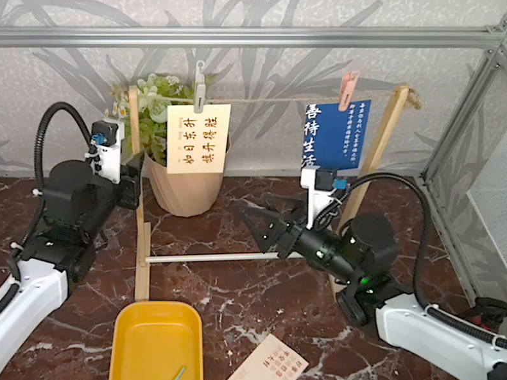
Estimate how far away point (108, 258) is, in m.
1.07
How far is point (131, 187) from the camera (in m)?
0.71
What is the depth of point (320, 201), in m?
0.70
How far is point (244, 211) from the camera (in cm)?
73.2
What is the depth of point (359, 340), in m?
0.94
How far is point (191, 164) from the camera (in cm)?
81.5
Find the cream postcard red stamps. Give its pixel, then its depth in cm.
(272, 368), 89.8 cm
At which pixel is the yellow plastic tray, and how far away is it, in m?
(150, 344), 0.921 m
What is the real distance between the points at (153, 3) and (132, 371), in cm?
71.5
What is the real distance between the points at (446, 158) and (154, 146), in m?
0.74
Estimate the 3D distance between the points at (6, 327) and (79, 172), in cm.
21.7
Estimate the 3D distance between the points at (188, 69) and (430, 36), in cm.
49.8
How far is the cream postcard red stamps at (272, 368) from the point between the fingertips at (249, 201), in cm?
34.4
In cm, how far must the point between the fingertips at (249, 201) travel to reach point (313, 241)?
12.2
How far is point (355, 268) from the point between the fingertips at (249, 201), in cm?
19.6
